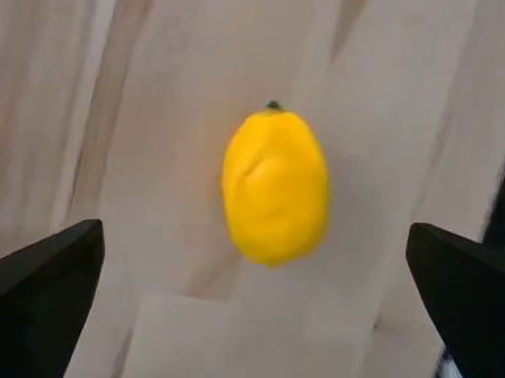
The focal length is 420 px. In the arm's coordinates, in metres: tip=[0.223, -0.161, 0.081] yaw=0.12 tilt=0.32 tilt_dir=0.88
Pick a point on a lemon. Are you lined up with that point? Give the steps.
Lemon: pixel (275, 187)
Going straight down, the gripper lands at: (202, 183)
Offset right in the image ≈ 0.021 m
Offset up in the image ≈ 0.005 m
Image right, in the arm's axes = (cos(yaw), sin(yaw)) = (cos(0.12), sin(0.12)) = (0.993, 0.120)
Image up, in the arm's axes = (-sin(yaw), cos(yaw)) = (-0.120, 0.993)
Move = offset right × image right + offset up × image up = 0.021 × (0.993, 0.120) + 0.005 × (-0.120, 0.993) = (0.020, 0.007) m
Goal = tip + move = (0.223, -0.161) + (0.020, 0.007) = (0.243, -0.154) m
Distance to move = √(0.020² + 0.007²) = 0.021 m
Lined up (within 0.02 m)? 0.021 ≥ 0.02, so no
